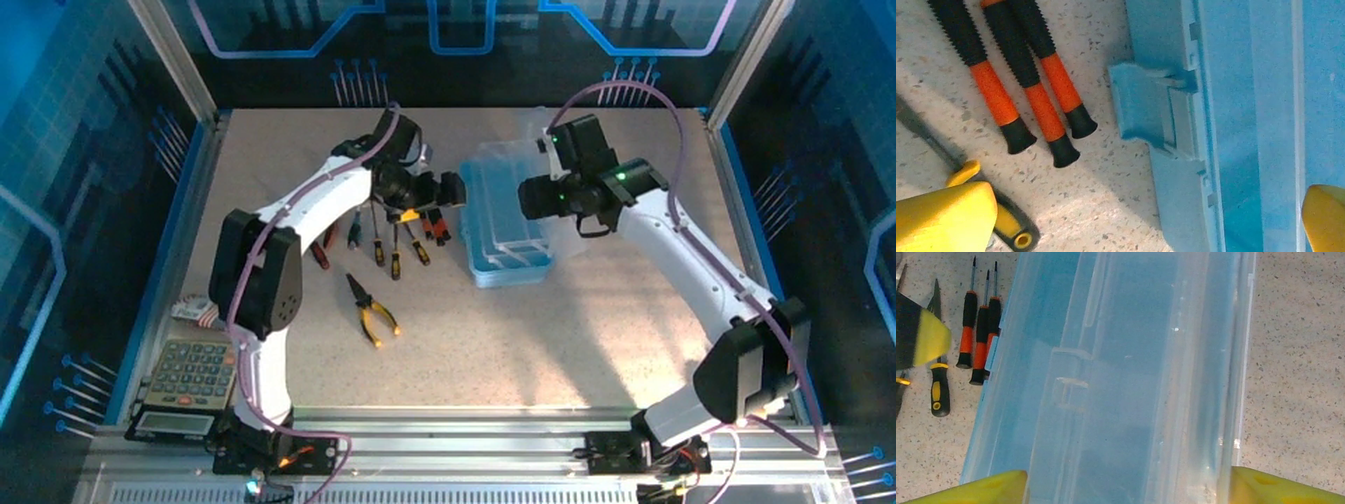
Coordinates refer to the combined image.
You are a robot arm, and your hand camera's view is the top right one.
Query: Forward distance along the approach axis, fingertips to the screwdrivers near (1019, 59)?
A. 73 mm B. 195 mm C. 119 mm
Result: A.
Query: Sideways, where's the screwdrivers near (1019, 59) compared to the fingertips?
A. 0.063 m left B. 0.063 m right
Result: A.
